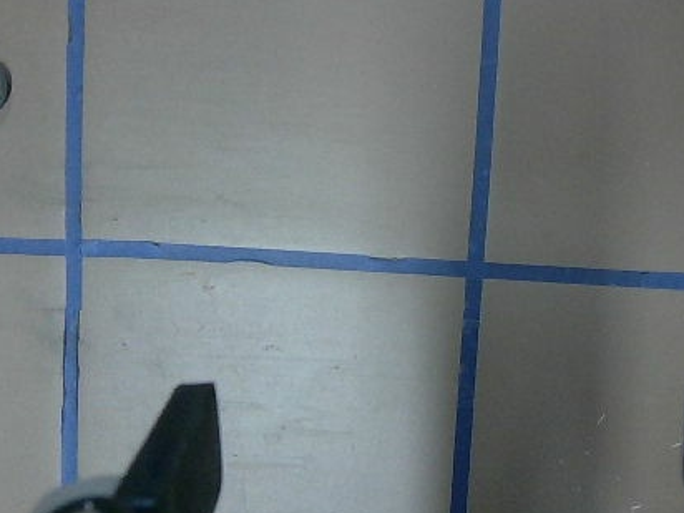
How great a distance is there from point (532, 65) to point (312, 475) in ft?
0.888

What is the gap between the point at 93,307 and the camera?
0.471 metres

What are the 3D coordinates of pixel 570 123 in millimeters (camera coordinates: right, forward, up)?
(128, 425, 74)

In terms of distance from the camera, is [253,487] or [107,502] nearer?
[107,502]

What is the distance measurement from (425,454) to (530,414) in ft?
0.215

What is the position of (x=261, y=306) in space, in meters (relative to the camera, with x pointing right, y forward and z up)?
(-0.046, 0.460, -0.029)

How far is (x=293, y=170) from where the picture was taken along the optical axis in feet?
1.463

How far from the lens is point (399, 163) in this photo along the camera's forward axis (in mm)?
439

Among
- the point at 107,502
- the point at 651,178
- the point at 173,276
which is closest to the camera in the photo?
the point at 107,502

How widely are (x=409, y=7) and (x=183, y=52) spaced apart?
0.131 m

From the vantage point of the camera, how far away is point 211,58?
44.1cm

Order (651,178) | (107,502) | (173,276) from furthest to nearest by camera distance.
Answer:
1. (173,276)
2. (651,178)
3. (107,502)

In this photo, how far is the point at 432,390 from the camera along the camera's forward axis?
457 mm

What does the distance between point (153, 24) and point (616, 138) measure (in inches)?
10.63

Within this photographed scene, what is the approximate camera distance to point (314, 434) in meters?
0.468

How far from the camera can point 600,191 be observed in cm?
42.9

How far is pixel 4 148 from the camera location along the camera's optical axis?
0.462m

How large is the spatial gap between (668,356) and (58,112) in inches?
14.88

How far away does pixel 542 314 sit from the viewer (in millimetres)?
443

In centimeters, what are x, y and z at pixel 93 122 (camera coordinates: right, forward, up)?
(-14.3, 45.4, 7.8)

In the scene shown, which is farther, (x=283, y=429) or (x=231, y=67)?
(x=283, y=429)

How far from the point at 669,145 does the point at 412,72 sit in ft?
0.493

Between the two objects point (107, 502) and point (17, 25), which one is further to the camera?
point (17, 25)
